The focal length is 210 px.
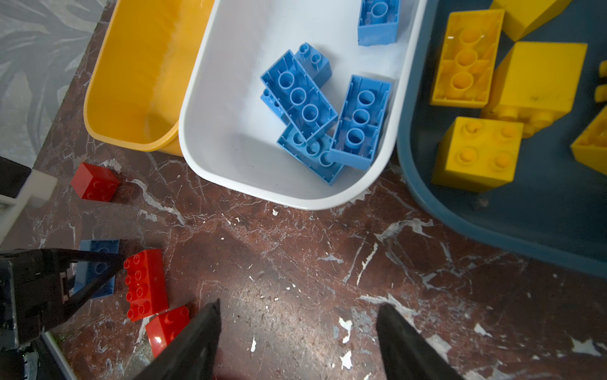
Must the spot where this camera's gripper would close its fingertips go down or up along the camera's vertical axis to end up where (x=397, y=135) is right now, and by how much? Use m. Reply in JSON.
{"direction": "up", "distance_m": 0.078}

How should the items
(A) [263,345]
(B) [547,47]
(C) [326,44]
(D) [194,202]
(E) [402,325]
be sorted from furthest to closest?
(D) [194,202] → (C) [326,44] → (A) [263,345] → (B) [547,47] → (E) [402,325]

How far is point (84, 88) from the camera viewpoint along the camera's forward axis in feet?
1.226

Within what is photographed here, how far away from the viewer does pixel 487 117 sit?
144 millimetres

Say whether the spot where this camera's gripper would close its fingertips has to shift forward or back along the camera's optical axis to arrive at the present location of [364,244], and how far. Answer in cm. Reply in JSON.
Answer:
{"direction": "forward", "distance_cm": 8.2}

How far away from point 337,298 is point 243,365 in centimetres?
10.7

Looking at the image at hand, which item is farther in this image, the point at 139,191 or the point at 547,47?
the point at 139,191

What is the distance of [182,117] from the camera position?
17.2cm

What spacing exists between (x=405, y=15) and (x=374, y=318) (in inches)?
9.25

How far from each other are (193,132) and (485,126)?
0.202 metres

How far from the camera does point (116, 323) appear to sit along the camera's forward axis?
0.846 feet

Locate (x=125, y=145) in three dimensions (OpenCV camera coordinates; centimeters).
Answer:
(-15.9, -4.0, 19.9)

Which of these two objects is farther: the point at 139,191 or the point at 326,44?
the point at 139,191

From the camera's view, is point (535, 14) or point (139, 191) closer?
point (535, 14)

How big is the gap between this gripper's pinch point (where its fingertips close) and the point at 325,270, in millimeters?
94

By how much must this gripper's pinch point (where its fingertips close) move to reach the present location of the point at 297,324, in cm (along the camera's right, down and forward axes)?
(0.2, 5.7, 9.0)

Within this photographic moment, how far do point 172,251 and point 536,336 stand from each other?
31.3 cm

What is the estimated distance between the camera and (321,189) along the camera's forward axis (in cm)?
18.4

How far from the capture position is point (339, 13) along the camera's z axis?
21.2cm

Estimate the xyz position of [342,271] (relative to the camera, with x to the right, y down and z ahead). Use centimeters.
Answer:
(3.9, 6.3, 17.8)

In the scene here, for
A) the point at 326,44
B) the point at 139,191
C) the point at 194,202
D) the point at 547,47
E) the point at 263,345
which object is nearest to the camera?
the point at 547,47

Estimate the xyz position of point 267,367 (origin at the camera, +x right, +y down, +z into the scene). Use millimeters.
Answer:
(-24, 144, 187)

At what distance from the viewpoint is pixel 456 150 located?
0.411 ft

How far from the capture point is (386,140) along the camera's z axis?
119 mm

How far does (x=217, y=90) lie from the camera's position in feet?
0.641

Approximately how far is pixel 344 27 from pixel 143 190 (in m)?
0.296

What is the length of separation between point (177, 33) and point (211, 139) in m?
0.210
